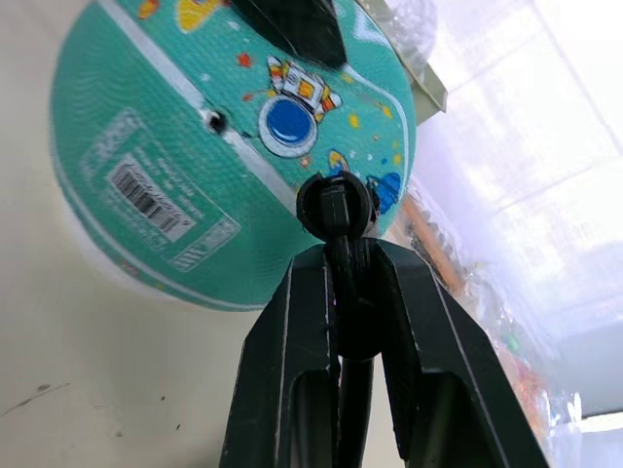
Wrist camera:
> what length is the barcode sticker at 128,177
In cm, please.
About 3.1 cm, I think.
